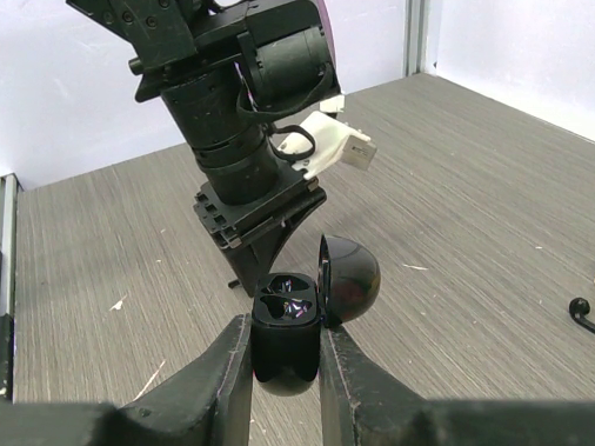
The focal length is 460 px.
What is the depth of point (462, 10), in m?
0.744
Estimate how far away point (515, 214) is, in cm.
48.9
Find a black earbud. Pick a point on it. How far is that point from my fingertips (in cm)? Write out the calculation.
Where the fingertips would meet: at (286, 327), depth ≈ 14.9 cm
Black earbud: at (577, 307), depth ≈ 37.2 cm
Ahead = object depth − fingertip depth = 37.2 − 14.9 = 22.3 cm
Right of the fingertips ≈ 23.3 cm
Down from the fingertips ≈ 1.1 cm
Straight-line distance = √(ahead² + right² + down²) = √(22.3² + 23.3² + 1.1²) = 32.3 cm
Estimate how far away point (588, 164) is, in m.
0.550
